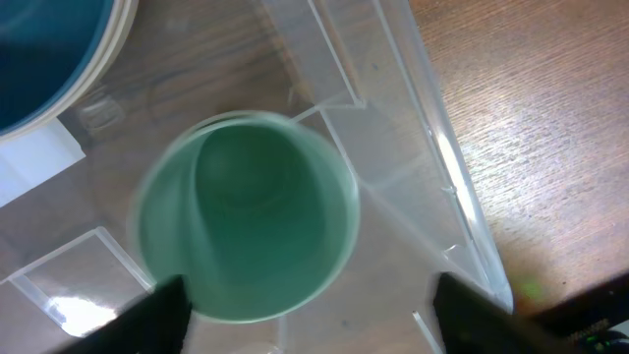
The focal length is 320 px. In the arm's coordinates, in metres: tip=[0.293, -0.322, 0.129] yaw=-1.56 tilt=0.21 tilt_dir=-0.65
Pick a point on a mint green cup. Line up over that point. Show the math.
Mint green cup: pixel (269, 196)
Spot straight below the gripper: (289, 175)
Gap right in the image ≈ -0.013 m
Gap up in the image ≈ -0.015 m
Image right, in the arm's axes = (cos(yaw), sin(yaw)) = (cos(-1.56), sin(-1.56)) = (0.011, -1.000)
Image up, in the arm's axes = (-sin(yaw), cos(yaw)) = (1.000, 0.011)
Move = gap right × image right + gap up × image up = -0.013 × (0.011, -1.000) + (-0.015) × (1.000, 0.011) = (-0.015, 0.013) m
Goal = tip + move = (0.293, -0.322) + (-0.015, 0.013) = (0.278, -0.309) m
Distance to move = √((-0.015)² + 0.013²) = 0.01985 m
Lined up before the move (within 0.02 m)? 0.01985 < 0.02, so yes
